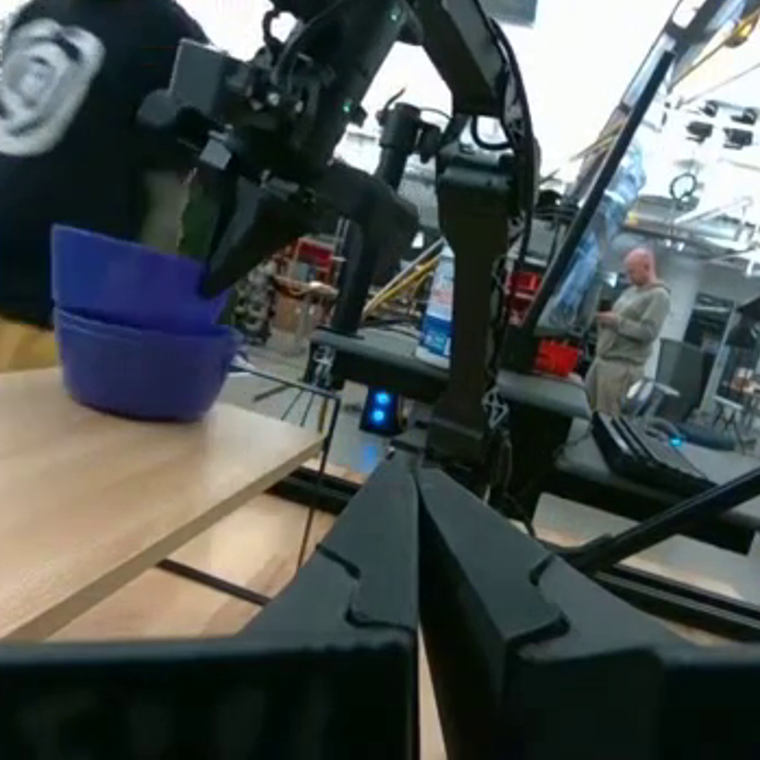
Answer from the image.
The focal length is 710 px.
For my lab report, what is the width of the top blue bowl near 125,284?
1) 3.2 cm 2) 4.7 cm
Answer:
2) 4.7 cm
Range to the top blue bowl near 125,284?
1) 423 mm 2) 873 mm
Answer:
1) 423 mm
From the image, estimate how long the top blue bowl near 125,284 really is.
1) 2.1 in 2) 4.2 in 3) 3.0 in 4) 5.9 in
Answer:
2) 4.2 in
